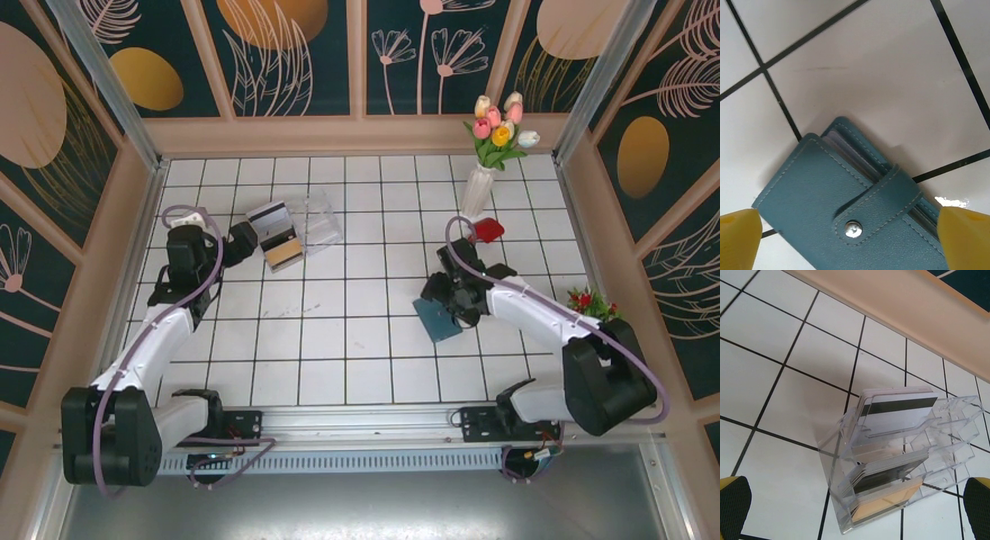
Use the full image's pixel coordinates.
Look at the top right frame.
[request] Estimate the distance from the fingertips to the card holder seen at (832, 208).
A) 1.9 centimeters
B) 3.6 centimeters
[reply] B)
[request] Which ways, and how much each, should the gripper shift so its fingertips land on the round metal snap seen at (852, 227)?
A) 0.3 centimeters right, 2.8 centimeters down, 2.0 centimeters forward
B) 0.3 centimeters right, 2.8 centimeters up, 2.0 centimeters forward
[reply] A)
